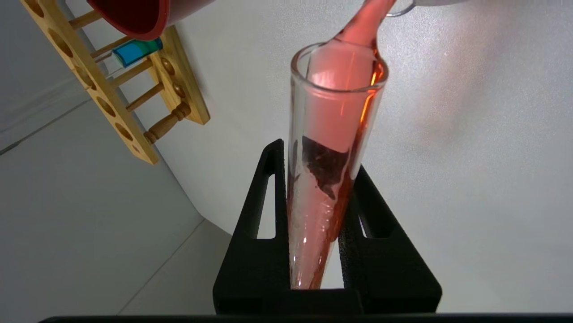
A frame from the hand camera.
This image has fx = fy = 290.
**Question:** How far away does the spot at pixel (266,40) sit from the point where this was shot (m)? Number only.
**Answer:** 0.215

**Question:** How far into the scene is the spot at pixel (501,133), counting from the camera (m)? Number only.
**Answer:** 0.159

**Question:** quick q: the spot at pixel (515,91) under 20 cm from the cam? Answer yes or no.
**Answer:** yes

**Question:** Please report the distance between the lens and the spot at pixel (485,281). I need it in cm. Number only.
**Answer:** 25.2

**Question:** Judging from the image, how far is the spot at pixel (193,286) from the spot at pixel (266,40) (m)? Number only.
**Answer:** 0.806

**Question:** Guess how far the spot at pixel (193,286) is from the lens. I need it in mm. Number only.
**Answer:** 832

